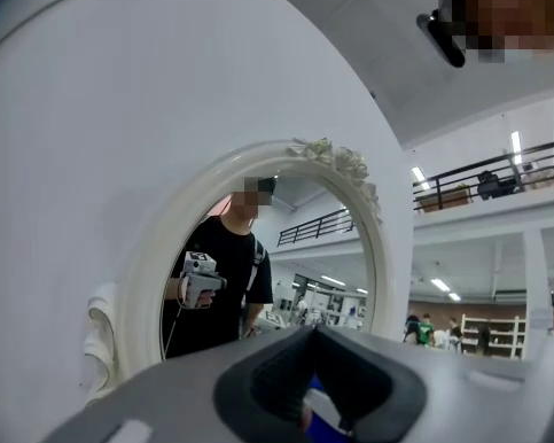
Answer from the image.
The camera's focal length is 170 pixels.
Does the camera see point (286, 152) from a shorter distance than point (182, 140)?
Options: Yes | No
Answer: No
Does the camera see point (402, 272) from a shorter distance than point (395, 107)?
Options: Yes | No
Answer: Yes
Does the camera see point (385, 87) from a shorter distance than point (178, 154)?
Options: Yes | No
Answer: No
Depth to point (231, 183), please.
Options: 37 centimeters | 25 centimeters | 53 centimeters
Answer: 25 centimeters
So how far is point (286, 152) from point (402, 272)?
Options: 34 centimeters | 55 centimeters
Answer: 55 centimeters
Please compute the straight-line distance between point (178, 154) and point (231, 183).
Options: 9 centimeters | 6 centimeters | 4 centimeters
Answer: 9 centimeters
